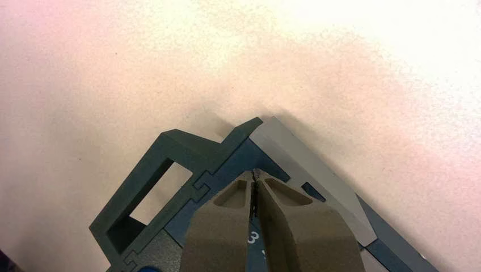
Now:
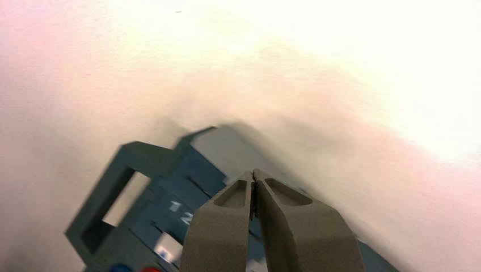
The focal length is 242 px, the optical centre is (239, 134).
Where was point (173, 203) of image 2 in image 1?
hidden
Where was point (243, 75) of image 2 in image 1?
[293, 61]
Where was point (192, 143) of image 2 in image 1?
[246, 135]
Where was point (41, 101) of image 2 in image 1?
[62, 80]
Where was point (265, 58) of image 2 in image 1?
[321, 42]
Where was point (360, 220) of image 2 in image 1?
[416, 231]
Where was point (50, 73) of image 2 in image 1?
[73, 50]
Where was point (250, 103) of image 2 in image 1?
[299, 94]
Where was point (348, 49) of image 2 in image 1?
[422, 35]
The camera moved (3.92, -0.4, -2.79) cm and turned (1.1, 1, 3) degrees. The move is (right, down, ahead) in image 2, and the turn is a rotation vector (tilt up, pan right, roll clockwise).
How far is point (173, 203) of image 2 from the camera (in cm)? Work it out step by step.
In image 1: hidden, so can't triangulate
Estimated depth ≈ 19.8 cm
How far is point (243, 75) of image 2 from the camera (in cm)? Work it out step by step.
In image 1: (293, 61)
Lens distortion: small
Corrected for the turn = (293, 61) rotated by (-1.1, -1, -3) degrees = (285, 64)
Disparity in x = 285 - 243 = 42 px
Pixels from centre = 285 - 239 = 46 px
Depth = (focal length * move right - pixels from centre * move ahead) / disparity = (242 * 3.92 - 46 * (-2.79)) / 42 = (948.64 - (-128.34)) / 42 = 1076.98 / 42 = 25.6 cm
